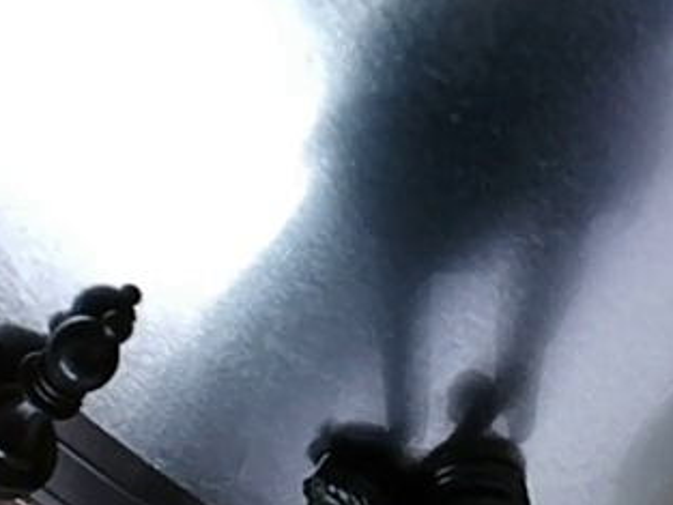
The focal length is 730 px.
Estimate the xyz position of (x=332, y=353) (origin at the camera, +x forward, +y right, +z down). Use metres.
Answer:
(0.097, -0.001, 0.013)

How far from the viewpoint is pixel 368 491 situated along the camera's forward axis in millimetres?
105

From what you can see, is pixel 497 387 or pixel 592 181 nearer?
pixel 592 181

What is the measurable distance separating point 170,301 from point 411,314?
0.03 m

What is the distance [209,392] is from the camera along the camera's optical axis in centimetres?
10.5

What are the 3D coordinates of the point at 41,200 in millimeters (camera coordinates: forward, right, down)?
(88, -37, -6)

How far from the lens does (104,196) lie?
3.39 inches

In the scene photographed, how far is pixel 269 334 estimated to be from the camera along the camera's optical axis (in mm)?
96

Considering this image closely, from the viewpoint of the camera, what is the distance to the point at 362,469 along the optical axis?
11.1 cm

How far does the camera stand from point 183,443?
0.371ft

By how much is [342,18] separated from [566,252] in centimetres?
3.8

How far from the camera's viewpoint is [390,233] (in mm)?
84

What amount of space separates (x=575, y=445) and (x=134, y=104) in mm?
78

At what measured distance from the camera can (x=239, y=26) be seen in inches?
2.79

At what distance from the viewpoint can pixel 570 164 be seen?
76mm

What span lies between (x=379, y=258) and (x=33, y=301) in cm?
5.1

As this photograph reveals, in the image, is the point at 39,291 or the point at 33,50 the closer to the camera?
the point at 33,50

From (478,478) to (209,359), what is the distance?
1.66 inches

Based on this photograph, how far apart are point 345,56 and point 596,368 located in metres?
0.05

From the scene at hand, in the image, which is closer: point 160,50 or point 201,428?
point 160,50

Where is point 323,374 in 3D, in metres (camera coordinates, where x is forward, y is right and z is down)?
(0.099, -0.002, 0.017)
